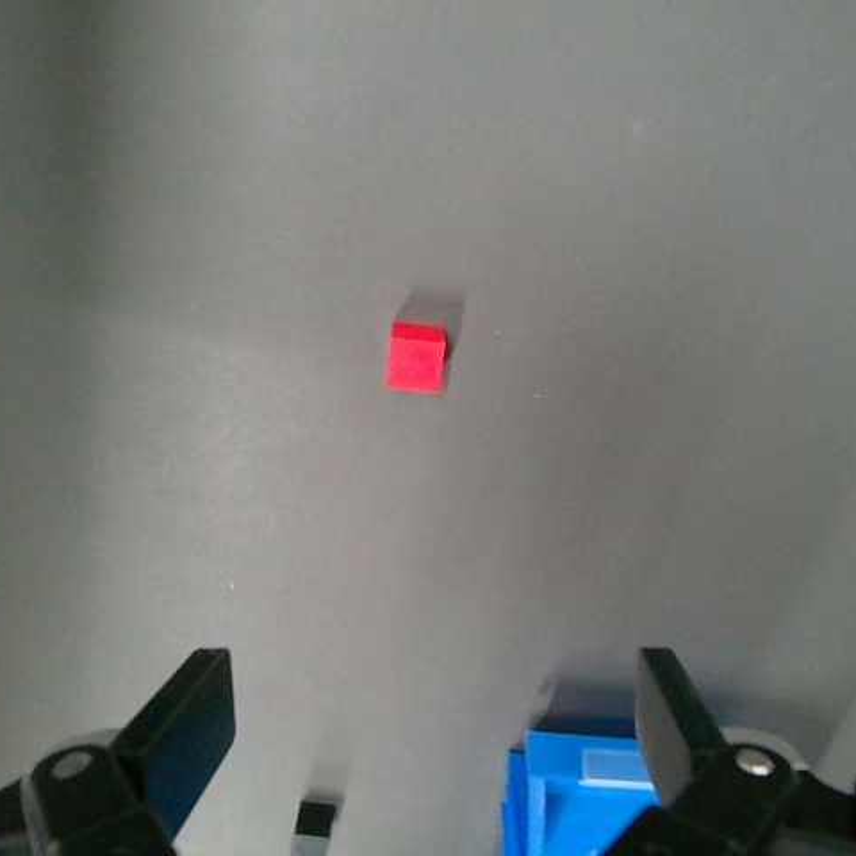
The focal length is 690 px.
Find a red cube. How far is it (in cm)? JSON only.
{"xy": [416, 364], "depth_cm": 45.9}
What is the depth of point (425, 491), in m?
0.534
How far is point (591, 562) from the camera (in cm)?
56.9
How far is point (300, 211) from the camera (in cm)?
44.2
